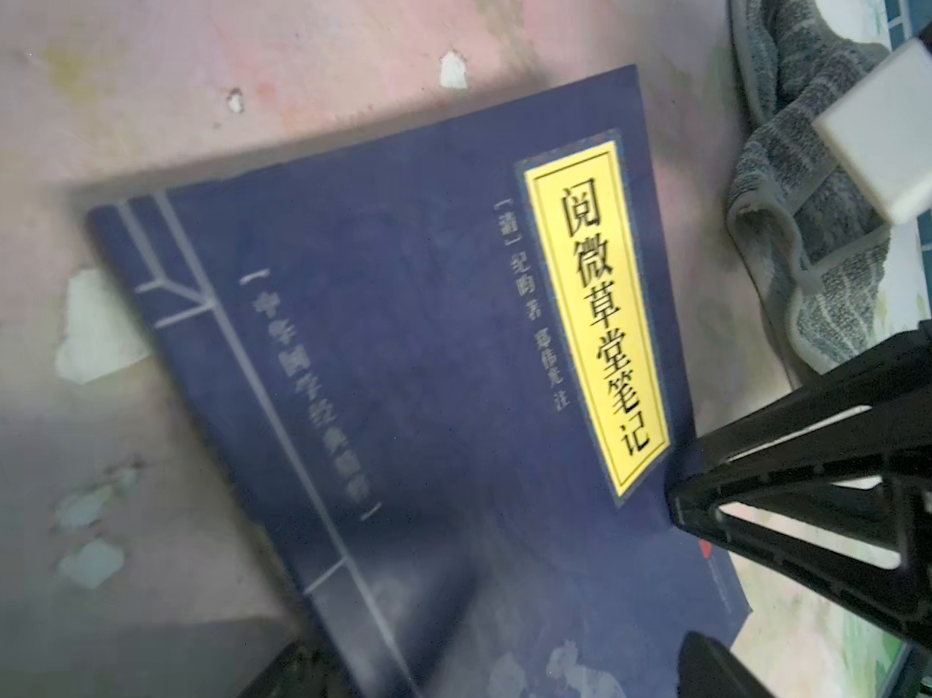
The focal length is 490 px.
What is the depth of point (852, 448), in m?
0.128
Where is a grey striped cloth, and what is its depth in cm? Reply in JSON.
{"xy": [802, 189], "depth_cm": 21.4}
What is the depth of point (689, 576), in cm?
17.0
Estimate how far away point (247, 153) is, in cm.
9.5
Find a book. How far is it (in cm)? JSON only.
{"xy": [406, 302], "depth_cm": 10.3}
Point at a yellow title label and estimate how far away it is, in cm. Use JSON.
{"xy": [572, 186], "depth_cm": 13.4}
